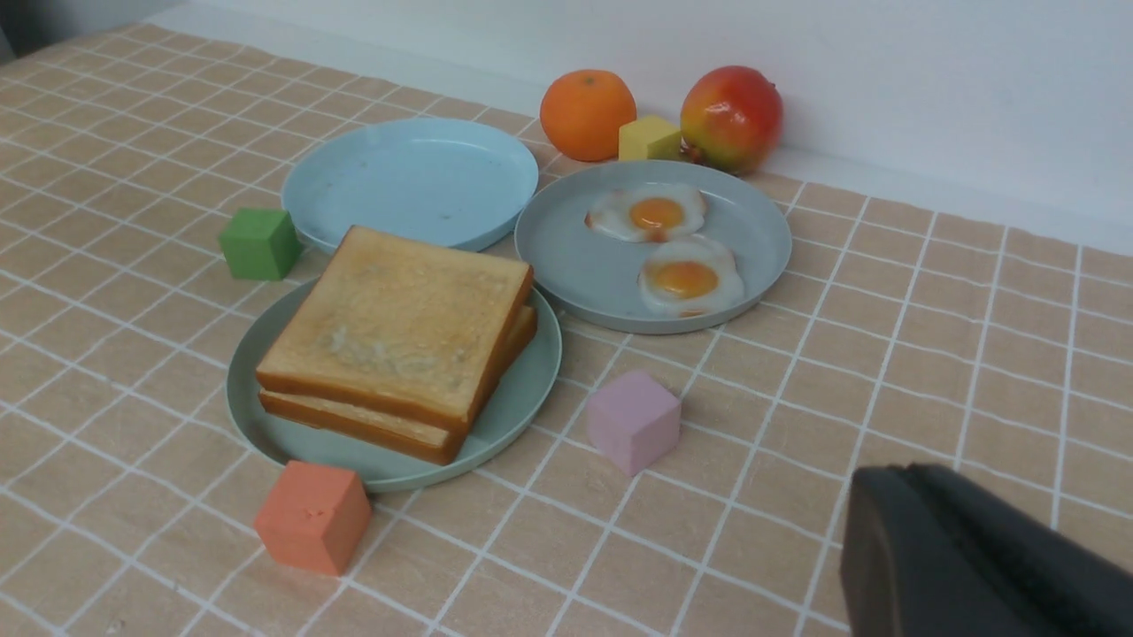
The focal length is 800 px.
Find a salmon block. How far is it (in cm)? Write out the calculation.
Position in the image: (312, 520)
Edge pixels: (290, 565), (337, 468)
Apparent size = √((337 − 290)² + (565 − 468)²) = 108 px
Physical size ≈ 4.9 cm
Distance from the camera = focal length × physical size / apparent size = 800 × 4.9 / 108 = 36.3 cm
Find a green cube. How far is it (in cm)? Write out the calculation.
Position in the image: (261, 246)
Edge pixels: (260, 210), (260, 280)
Apparent size = 280 − 210 = 70 px
Physical size ≈ 4.6 cm
Distance from the camera = focal length × physical size / apparent size = 800 × 4.6 / 70 = 52.6 cm
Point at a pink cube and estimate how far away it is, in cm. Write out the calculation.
Position in the image: (631, 408)
Edge pixels: (600, 389), (668, 451)
Apparent size = √((668 − 600)² + (451 − 389)²) = 92 px
Physical size ≈ 4.9 cm
Distance from the camera = focal length × physical size / apparent size = 800 × 4.9 / 92 = 42.6 cm
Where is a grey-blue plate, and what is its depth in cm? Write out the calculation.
Position in the image: (588, 264)
Edge pixels: (516, 247), (790, 247)
Apparent size = 790 − 516 = 274 px
Physical size ≈ 18.4 cm
Distance from the camera = focal length × physical size / apparent size = 800 × 18.4 / 274 = 53.7 cm
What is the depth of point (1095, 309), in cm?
50.8
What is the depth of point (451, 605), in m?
0.365
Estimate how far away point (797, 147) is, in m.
0.662
